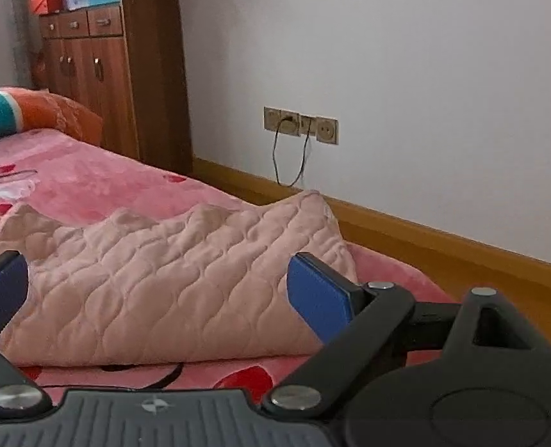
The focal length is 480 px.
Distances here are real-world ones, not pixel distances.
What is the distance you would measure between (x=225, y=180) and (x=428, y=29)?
1.08m

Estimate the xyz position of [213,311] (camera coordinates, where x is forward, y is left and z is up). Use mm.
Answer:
(432, 55, -81)

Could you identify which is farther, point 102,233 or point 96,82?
point 96,82

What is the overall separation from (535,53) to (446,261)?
0.69m

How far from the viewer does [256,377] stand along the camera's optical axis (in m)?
0.40

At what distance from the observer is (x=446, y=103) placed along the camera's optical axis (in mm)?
1281

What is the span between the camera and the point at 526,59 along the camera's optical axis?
42.28 inches

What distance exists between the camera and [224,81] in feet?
5.93

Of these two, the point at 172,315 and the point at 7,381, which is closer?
the point at 7,381

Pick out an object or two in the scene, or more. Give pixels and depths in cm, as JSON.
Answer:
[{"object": "pink garment", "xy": [159, 283], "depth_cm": 45.0}]

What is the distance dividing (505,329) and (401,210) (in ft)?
4.91

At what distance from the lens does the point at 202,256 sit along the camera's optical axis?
499 mm

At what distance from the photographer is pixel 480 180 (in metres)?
1.31

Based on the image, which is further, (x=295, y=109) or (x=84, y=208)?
(x=295, y=109)

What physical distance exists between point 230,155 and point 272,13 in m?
0.63

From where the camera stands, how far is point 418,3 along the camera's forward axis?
3.934ft

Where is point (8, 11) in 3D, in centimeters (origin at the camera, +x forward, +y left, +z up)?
(209.4, 142.9, 114.7)

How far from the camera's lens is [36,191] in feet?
2.54
